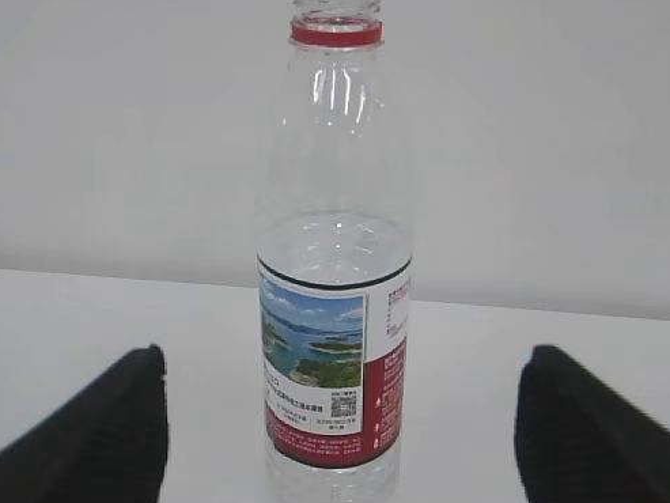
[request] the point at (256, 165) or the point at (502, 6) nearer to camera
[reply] the point at (502, 6)
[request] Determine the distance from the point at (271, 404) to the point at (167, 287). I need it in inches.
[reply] 8.8 inches
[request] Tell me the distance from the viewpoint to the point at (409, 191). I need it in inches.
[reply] 17.8 inches
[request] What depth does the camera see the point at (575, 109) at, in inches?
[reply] 16.3 inches
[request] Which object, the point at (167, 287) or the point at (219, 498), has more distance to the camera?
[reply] the point at (167, 287)
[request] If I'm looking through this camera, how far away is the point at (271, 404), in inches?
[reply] 11.3 inches
